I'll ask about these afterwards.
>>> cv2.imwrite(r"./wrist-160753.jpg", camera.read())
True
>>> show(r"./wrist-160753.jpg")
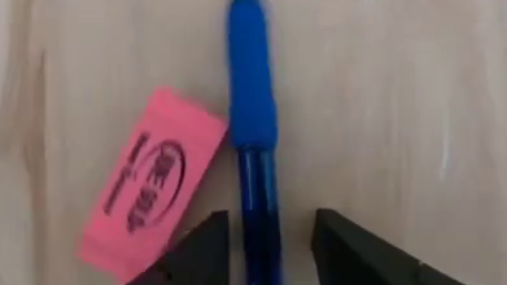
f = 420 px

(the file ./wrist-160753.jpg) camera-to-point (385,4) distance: 3.7 inches
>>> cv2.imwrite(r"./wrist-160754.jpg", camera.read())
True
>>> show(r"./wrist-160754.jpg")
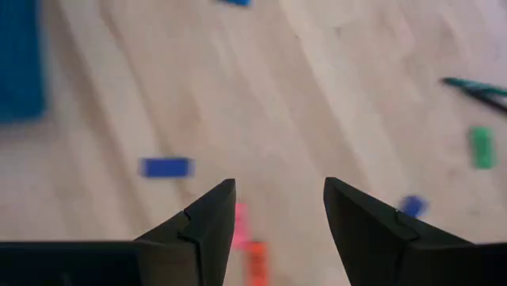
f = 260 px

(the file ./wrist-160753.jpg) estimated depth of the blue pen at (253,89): 3.5 inches
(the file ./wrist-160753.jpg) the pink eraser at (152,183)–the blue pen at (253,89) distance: 1.1 inches
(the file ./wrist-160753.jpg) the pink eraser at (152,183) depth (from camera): 3.5 inches
